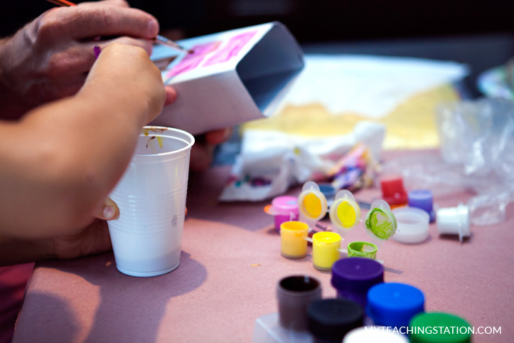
Operator: Ranking the paint pot at <296, 300> and the white plastic cup at <151, 203> by distance from the camera, which comes out farther?
Robot: The white plastic cup is further.
Operator: From where the camera is, is point <40, 286> the more distant one compared to the black bottle cap at <333, 317>? Answer yes or no.
Robot: Yes
Operator: Measured from the camera, is the blue bottle cap at <394, 304> farther than point <215, 260>? Answer yes or no.
Robot: No
Operator: Say whether point <30, 191> sits closer to the lens than the purple paint pot at <356, 277> does. Answer yes or no.
Robot: Yes
Operator: how far is it the purple paint pot at <356, 277> to the paint pot at <296, 300>
Answer in cm.
Robot: Just about 4.6 centimeters.
Operator: What is the distance between the camera and point <77, 185> in cm?
Robot: Its depth is about 37.8 centimeters.
Operator: Taking depth into account, what's the distance between the white plastic cup at <151, 203> and the blue bottle cap at <394, 304> in cm?
Robot: Roughly 19.7 centimeters in a straight line.
